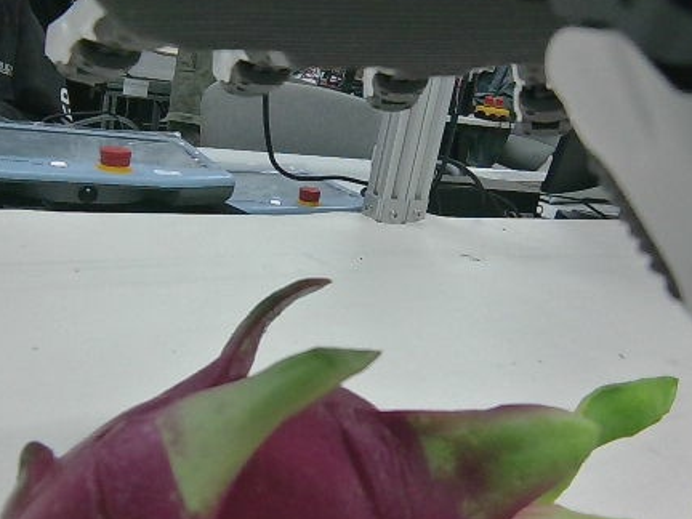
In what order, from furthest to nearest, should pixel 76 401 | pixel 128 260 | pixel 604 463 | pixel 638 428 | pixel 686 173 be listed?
pixel 128 260 > pixel 604 463 > pixel 76 401 > pixel 638 428 > pixel 686 173

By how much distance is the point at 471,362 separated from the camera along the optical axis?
0.468 meters

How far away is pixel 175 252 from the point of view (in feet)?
1.821

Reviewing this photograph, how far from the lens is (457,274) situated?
2.105 ft

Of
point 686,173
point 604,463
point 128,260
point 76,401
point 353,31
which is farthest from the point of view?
point 128,260

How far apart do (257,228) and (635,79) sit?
59.4 centimetres

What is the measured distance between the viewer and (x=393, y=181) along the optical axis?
745 mm

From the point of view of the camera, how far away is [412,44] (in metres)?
0.095

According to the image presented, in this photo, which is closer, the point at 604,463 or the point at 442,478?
the point at 442,478

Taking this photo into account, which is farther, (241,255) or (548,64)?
(241,255)

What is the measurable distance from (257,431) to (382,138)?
62.2cm

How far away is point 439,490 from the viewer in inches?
6.39

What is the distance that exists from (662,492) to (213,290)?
291mm

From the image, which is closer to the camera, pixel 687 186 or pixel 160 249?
pixel 687 186

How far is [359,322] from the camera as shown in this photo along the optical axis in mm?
492

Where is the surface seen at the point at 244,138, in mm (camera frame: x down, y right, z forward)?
(-242, -204, 1472)

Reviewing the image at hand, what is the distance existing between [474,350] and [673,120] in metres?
0.427

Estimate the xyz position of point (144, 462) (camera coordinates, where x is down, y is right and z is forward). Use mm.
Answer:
(40, -40, 146)

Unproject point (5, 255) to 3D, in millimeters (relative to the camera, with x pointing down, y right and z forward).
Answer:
(-3, -225, 483)

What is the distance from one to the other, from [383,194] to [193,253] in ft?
0.821

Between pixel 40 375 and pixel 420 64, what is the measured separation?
1.012 ft

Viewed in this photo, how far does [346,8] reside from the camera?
88 millimetres

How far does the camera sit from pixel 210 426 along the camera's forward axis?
0.145 metres
